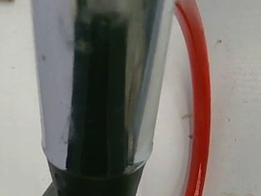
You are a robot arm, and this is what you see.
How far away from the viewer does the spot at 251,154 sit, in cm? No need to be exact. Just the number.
26
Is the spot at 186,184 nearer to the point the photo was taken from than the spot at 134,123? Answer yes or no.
No.
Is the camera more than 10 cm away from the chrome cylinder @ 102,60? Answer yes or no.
No.
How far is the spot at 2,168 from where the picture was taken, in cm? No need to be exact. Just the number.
34
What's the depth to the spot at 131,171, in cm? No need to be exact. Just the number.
8
